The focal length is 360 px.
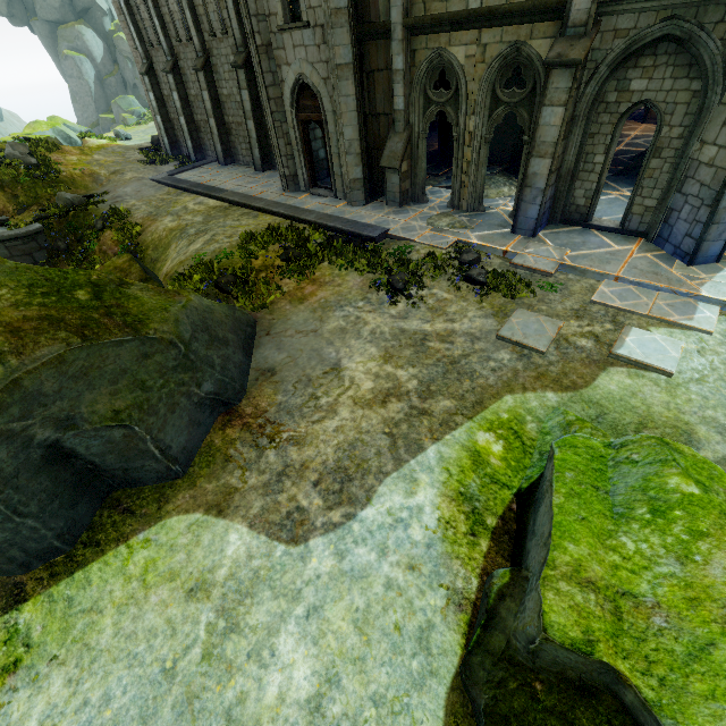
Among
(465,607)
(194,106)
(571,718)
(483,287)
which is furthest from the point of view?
(194,106)

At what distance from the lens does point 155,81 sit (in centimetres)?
2153

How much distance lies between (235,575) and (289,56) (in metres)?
15.2

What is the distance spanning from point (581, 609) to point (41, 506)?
681 cm

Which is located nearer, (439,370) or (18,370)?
(18,370)

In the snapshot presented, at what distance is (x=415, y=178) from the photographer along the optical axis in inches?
504

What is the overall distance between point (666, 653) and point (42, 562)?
24.9 feet

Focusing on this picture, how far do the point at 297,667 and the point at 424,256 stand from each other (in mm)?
9098

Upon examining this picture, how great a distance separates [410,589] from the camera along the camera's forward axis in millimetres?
4633

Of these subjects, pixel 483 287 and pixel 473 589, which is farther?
pixel 483 287

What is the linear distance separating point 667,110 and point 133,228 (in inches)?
705

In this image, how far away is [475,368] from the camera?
7.36 metres

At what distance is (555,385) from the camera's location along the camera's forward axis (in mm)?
6719

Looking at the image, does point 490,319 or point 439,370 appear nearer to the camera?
point 439,370

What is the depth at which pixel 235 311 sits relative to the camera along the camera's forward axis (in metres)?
8.79

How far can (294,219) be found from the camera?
13.5 m

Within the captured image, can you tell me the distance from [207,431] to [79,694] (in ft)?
12.0

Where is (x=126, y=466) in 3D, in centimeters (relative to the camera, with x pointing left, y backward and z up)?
(381, -584, -167)

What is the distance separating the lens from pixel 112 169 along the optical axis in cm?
2120

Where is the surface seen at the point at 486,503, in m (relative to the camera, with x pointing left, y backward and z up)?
(-1.85, -5.46, -2.11)

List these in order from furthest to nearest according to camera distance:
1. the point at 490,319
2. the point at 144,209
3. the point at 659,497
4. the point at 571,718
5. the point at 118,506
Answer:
1. the point at 144,209
2. the point at 490,319
3. the point at 118,506
4. the point at 659,497
5. the point at 571,718

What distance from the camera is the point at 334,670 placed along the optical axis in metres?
4.10

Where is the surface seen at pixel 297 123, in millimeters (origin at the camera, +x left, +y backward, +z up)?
(2472, -13758, 9093)
